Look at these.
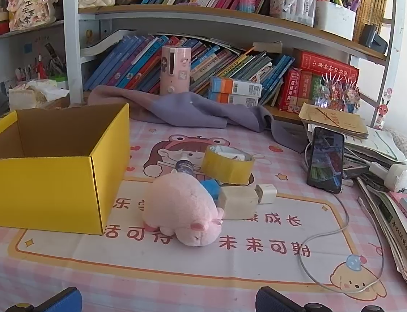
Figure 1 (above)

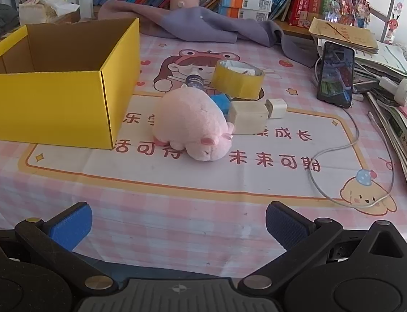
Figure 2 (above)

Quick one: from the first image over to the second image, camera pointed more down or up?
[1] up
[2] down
[2] down
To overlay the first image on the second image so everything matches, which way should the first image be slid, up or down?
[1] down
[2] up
[2] up
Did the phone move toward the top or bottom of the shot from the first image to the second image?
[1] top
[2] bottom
[1] top
